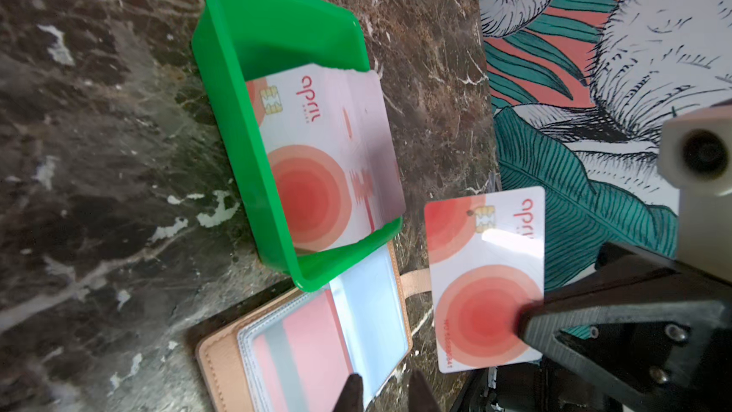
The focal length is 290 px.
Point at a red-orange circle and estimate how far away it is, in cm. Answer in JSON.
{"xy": [483, 300], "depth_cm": 13.0}
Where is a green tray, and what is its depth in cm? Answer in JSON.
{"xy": [266, 30], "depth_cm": 14.8}
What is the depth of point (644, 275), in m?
0.127
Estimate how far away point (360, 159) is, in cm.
15.9
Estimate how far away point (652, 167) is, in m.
0.488
